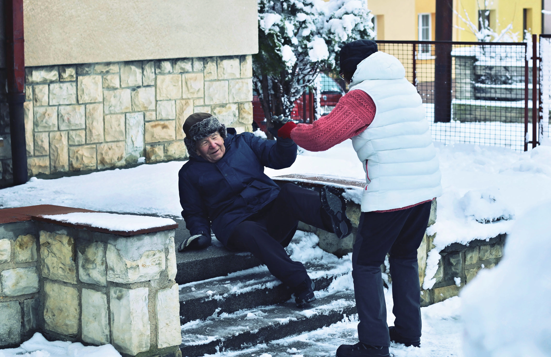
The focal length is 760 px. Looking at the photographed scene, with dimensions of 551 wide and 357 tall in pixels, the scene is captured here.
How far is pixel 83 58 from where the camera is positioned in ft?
20.4

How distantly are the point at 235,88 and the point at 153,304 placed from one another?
4.15 metres

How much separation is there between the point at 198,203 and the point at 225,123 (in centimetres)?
295

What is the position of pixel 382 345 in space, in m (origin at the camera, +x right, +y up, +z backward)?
(0.52, -0.82, -3.71)

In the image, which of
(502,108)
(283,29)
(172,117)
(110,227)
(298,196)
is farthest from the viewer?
(502,108)

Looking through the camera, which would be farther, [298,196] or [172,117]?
[172,117]

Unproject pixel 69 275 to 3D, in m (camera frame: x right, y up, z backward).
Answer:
(-0.99, -0.46, -3.65)

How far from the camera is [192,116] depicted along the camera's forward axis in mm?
4436

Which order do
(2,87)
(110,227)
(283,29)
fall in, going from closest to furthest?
(110,227) → (2,87) → (283,29)

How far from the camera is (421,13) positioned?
22984 mm

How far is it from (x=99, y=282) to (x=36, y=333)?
0.56 meters

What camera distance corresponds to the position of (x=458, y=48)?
498 inches

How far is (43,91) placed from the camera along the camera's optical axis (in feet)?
19.9

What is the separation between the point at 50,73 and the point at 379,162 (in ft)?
11.4

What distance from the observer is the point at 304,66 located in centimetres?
949

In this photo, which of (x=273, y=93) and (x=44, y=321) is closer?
(x=44, y=321)

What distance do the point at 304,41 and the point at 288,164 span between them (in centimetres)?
497

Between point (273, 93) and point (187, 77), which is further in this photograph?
point (273, 93)

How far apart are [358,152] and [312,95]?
7096 mm

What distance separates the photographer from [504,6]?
25.4 m

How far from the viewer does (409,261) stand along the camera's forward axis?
3.91 m

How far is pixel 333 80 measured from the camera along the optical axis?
1155 cm

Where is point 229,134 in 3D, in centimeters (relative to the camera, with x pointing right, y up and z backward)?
(-28, 27, -467)
